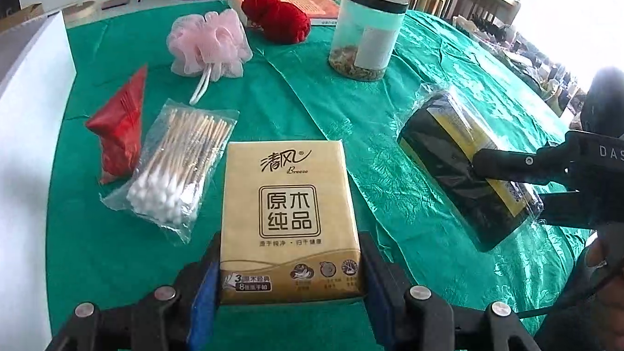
Operator: Tell me if the tan tissue pack would slide into a 0.02 m opening without touching the sides.
Robot: No
Operator: Is it the tan tissue pack or the red packet that's closer to the camera?
Robot: tan tissue pack
